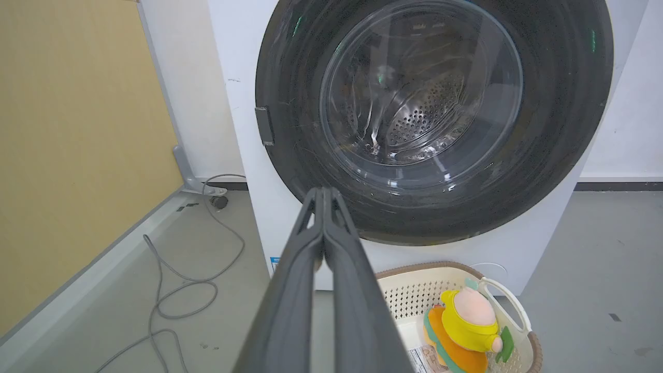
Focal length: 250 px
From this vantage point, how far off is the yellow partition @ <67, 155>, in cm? Approximately 64.0 cm
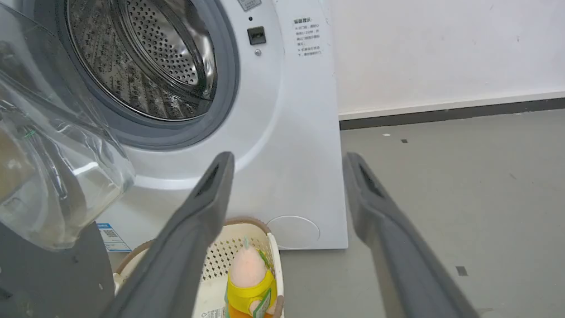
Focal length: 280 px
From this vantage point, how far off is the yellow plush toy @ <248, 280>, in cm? Approximately 45.2 cm
